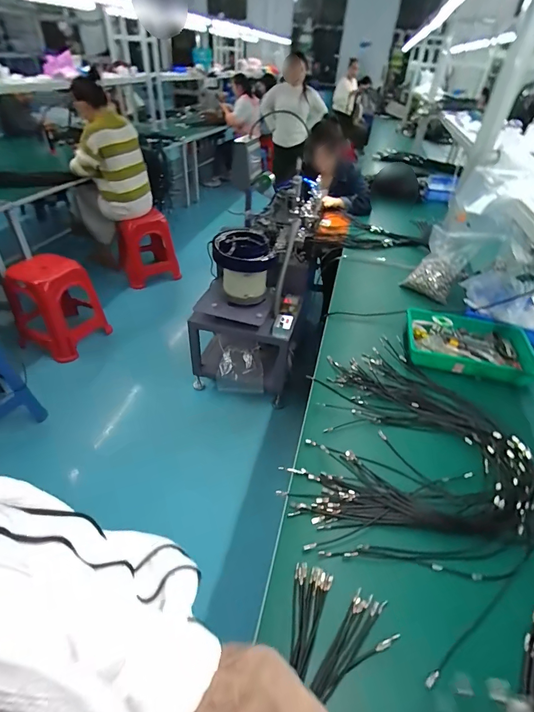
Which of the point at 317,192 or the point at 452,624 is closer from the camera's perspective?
the point at 452,624

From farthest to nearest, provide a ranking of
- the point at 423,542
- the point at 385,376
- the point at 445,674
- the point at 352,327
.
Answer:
the point at 352,327 > the point at 385,376 > the point at 423,542 > the point at 445,674

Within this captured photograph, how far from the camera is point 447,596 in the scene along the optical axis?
0.618 meters

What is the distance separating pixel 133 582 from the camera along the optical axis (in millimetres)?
335

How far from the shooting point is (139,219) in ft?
7.972

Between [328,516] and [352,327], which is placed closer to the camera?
[328,516]

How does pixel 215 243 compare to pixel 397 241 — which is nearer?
pixel 215 243

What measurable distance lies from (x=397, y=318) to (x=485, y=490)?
608 millimetres

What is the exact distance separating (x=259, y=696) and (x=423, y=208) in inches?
91.86

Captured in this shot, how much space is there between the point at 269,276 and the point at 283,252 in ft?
0.417

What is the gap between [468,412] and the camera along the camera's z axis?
89.4 cm

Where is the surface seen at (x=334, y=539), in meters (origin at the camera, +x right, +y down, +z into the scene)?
(0.127, 0.342, 0.680)

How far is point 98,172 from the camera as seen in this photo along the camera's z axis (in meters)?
2.261

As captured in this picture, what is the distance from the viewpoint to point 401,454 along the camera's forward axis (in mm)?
845

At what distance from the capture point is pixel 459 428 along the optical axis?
0.874 meters

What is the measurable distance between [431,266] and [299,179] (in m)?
0.727

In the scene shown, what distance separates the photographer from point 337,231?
5.907ft

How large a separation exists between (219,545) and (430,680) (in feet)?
4.305

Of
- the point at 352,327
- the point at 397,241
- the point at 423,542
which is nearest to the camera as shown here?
the point at 423,542

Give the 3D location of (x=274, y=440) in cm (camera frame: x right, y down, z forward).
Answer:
(3.8, 40.3, 174.0)

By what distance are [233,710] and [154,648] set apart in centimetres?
8.3

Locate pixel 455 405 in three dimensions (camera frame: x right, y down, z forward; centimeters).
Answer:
(48.3, 12.5, 92.0)

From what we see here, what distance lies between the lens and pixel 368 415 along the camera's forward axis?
910 millimetres
